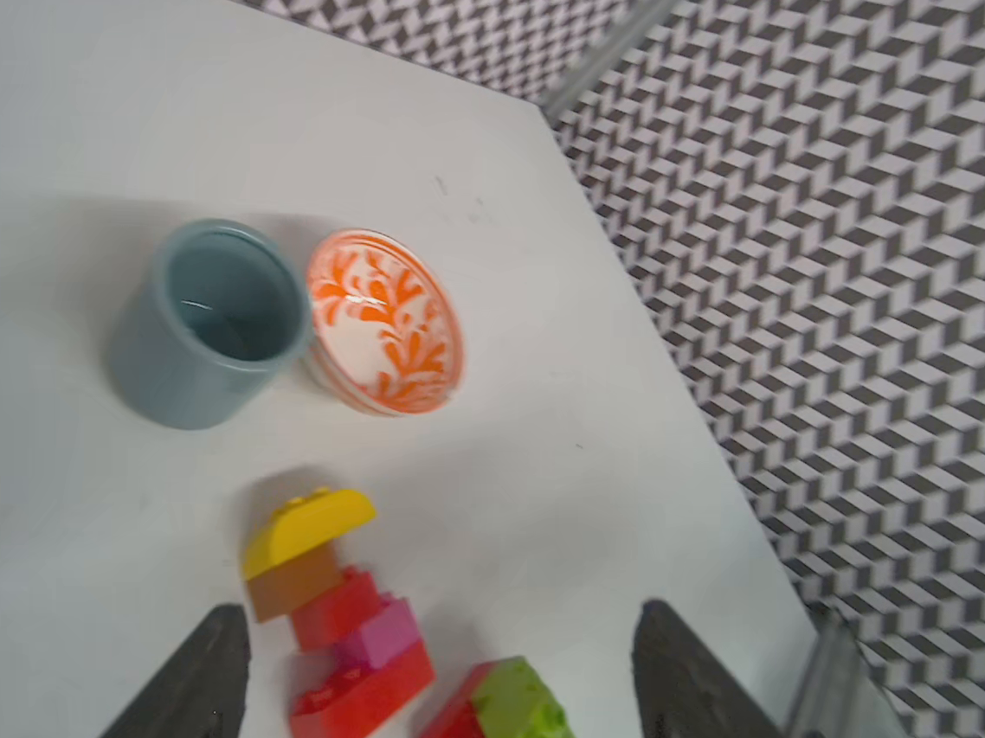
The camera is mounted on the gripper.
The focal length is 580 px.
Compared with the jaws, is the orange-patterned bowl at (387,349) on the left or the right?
Left.
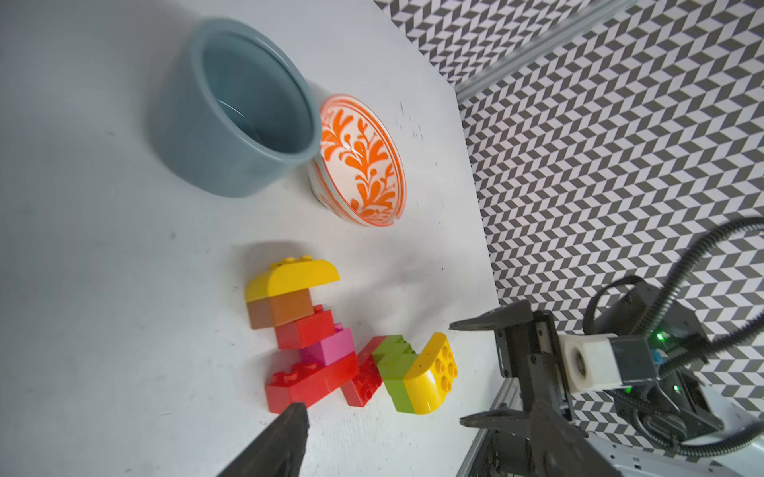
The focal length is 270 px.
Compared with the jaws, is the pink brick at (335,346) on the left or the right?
Left.
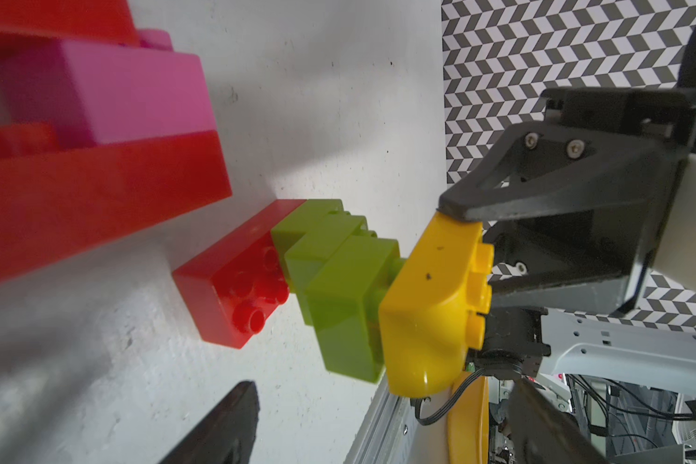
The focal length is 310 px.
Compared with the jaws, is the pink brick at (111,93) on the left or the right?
Left.
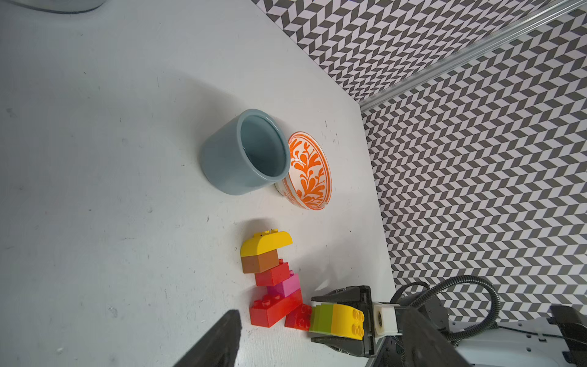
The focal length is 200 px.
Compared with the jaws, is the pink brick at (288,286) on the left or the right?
Left.
